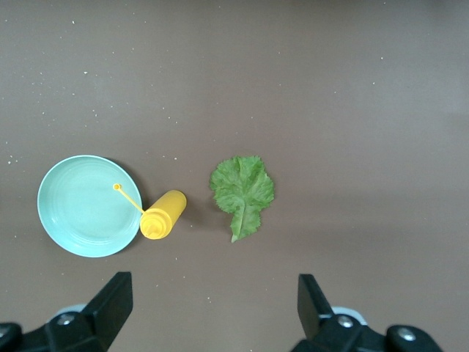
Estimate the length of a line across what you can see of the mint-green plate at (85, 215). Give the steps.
True size ≈ 19.7 cm
Opposite edges: (89, 155), (89, 257)
Size in pixels = 257 - 155 = 102 px
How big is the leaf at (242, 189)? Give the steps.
True size ≈ 14.4 cm
Opposite edges: (230, 159), (258, 226)
Size in pixels = √((258 - 230)² + (226 - 159)²) = 73 px
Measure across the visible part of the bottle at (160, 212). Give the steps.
True size ≈ 4.3 cm
Opposite edges: (151, 206), (175, 221)
Size in pixels = √((175 - 151)² + (221 - 206)²) = 28 px
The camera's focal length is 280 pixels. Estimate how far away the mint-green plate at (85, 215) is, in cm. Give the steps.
Distance = focal length × true size / size in pixels = 280 × 19.7 / 102 = 54.1 cm
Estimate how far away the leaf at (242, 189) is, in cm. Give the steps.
Distance = focal length × true size / size in pixels = 280 × 14.4 / 73 = 55.2 cm
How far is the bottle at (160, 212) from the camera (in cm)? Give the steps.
Distance = focal length × true size / size in pixels = 280 × 4.3 / 28 = 43.0 cm
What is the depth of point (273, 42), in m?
0.511
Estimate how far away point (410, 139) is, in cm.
53.6
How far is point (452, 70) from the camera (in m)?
0.517
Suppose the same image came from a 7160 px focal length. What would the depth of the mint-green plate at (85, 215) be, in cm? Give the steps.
Distance = focal length × true size / size in pixels = 7160 × 19.7 / 102 = 1382.9 cm
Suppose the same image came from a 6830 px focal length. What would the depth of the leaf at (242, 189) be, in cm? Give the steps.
Distance = focal length × true size / size in pixels = 6830 × 14.4 / 73 = 1347.3 cm
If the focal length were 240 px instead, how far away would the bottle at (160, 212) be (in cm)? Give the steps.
Distance = focal length × true size / size in pixels = 240 × 4.3 / 28 = 36.9 cm
